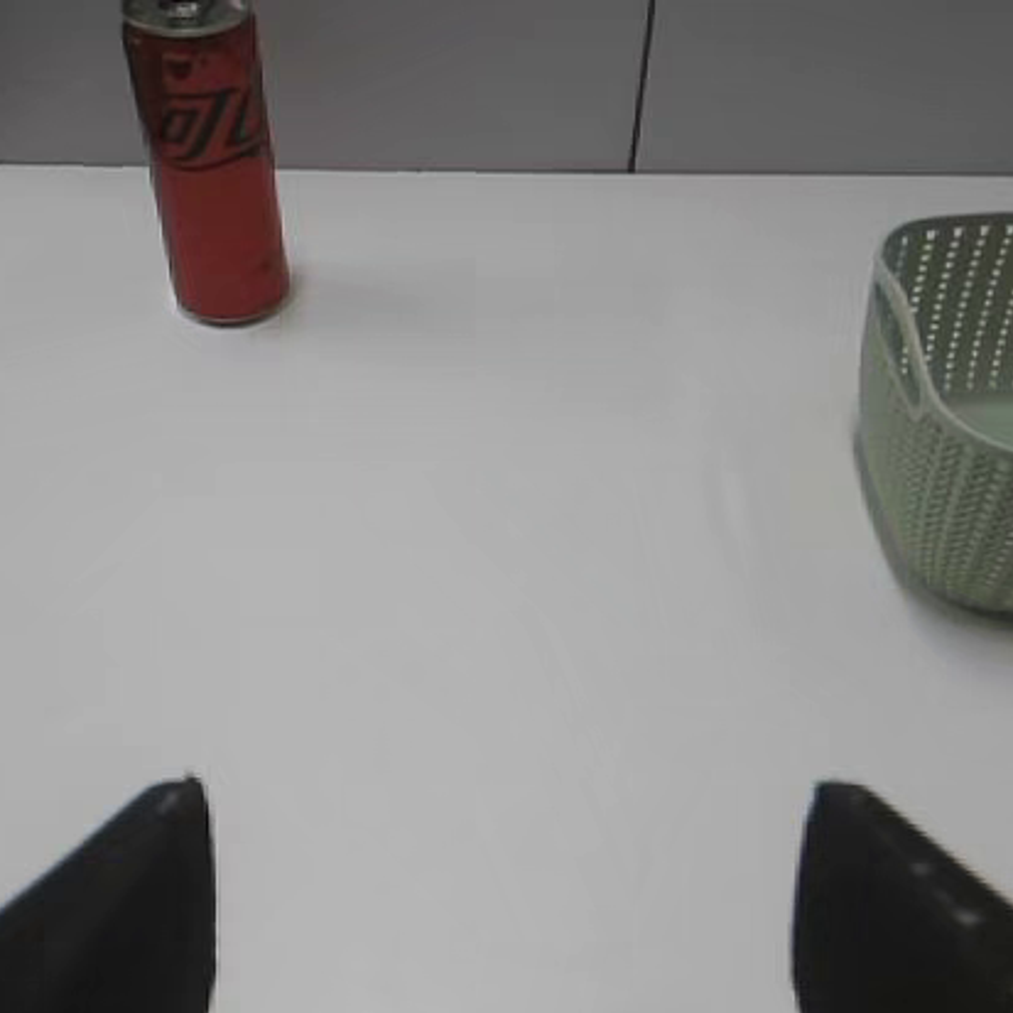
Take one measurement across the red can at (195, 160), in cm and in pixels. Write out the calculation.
Physical size ≈ 5.2 cm
Opposite edges: (149, 167), (271, 151)
Size in pixels = √((271 − 149)² + (167 − 151)²) = 123 px
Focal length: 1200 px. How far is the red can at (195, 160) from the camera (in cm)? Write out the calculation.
Depth = focal length × physical size ÷ size in pixels = 1200 × 5.2 ÷ 123 = 50.7 cm
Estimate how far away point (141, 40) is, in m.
0.480
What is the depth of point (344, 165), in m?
0.681
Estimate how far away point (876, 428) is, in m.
0.462
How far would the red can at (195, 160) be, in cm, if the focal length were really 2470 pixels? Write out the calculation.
Depth = focal length × physical size ÷ size in pixels = 2470 × 5.2 ÷ 123 = 104.4 cm
